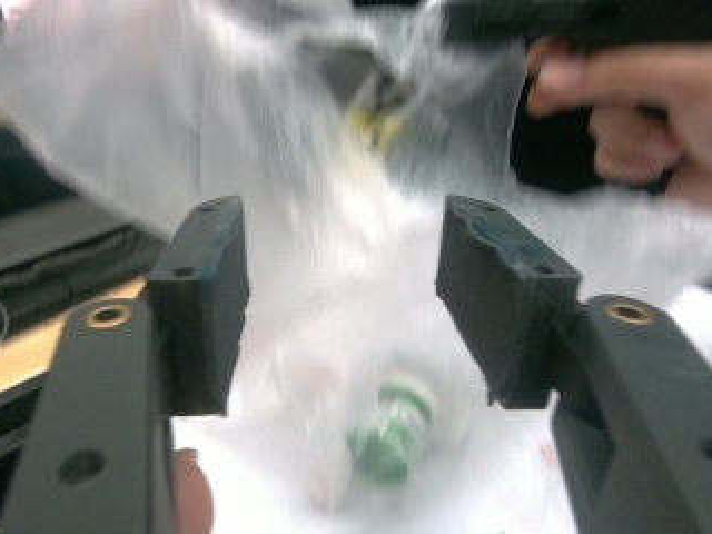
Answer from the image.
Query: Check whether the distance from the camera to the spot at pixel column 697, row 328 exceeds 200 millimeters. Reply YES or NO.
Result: YES
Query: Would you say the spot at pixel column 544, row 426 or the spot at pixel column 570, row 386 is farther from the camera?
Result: The spot at pixel column 544, row 426
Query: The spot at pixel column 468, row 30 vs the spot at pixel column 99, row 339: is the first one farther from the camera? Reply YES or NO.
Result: YES
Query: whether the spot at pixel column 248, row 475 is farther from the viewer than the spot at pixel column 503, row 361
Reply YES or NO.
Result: YES
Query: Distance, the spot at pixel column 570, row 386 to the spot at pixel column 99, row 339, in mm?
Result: ~73 millimeters
